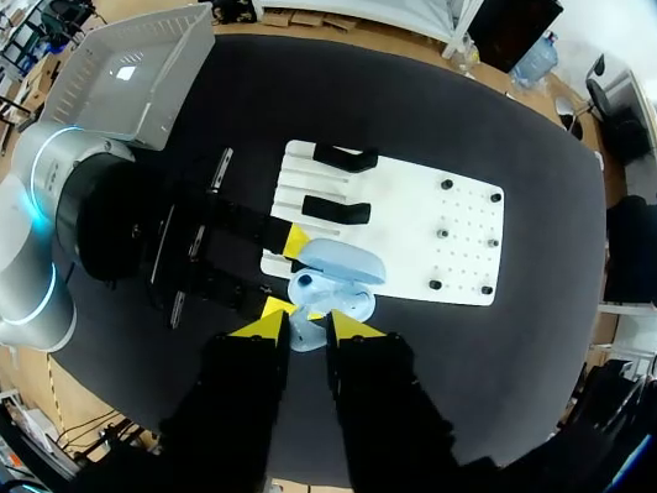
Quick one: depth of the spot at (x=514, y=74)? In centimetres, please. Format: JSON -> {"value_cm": 106.2}
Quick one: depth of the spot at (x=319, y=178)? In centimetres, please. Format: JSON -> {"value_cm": 28.8}
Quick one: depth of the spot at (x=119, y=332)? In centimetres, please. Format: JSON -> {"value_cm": 27.0}
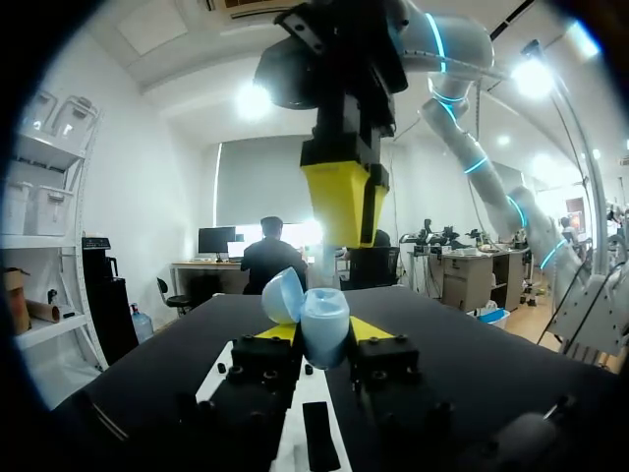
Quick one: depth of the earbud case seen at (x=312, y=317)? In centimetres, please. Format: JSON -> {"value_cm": 10.5}
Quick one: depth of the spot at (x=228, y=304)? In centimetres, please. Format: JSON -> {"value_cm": 55.3}
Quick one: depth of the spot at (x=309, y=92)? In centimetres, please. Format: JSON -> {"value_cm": 12.1}
